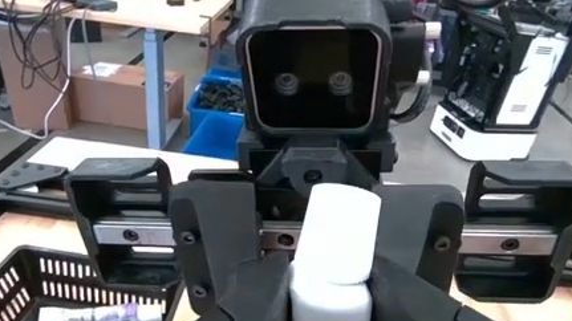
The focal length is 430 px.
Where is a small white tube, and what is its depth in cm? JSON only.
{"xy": [332, 261], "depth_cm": 9.0}
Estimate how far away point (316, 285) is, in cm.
8.8
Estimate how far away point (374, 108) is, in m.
0.151
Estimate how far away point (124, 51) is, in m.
3.047
